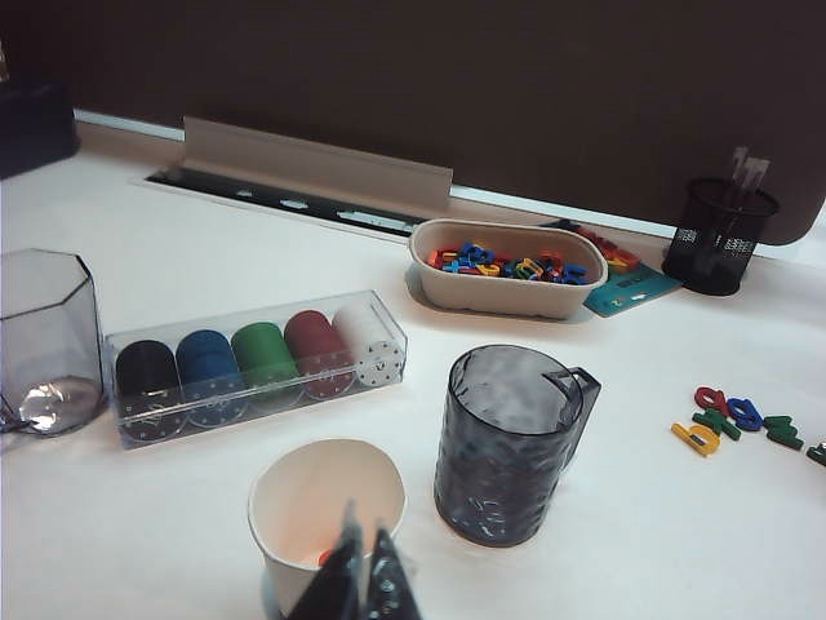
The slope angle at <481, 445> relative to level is 89 deg.
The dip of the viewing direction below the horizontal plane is 34 deg.
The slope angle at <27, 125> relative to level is 89 deg.
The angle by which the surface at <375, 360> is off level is 83 deg.
